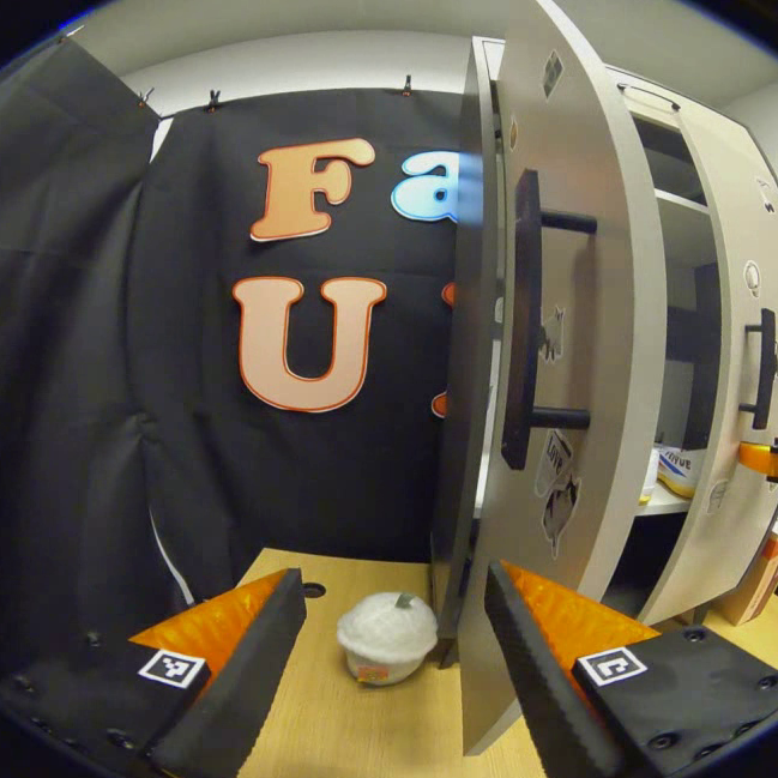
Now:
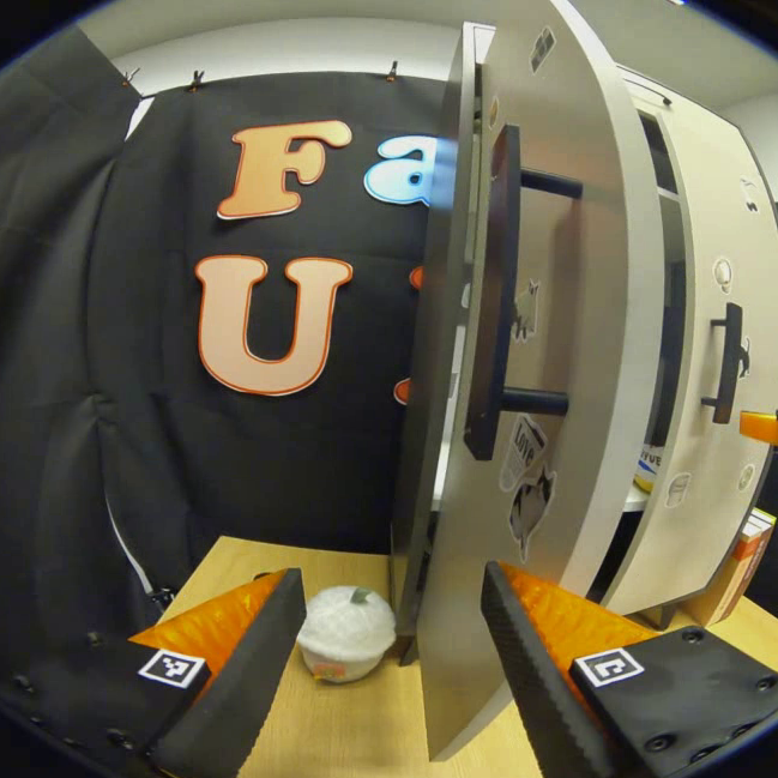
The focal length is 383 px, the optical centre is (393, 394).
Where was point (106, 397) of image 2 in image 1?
[149, 416]
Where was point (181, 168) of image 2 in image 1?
[210, 189]
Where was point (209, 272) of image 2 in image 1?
[246, 293]
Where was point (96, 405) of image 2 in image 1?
[139, 424]
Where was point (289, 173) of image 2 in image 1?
[317, 193]
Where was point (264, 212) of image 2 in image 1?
[296, 233]
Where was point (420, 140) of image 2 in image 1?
[442, 156]
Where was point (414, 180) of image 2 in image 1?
[439, 196]
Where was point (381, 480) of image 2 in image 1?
[422, 490]
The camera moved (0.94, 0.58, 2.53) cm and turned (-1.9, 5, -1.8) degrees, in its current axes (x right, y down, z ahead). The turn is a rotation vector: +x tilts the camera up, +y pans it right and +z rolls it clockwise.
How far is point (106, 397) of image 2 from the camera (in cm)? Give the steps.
Match in image 1: (149, 416)
Lens distortion: too large to triangulate
Depth by eye ≈ 63.5 cm
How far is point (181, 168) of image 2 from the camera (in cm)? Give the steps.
Match in image 1: (210, 189)
Lens distortion: too large to triangulate
Depth by eye ≈ 62.1 cm
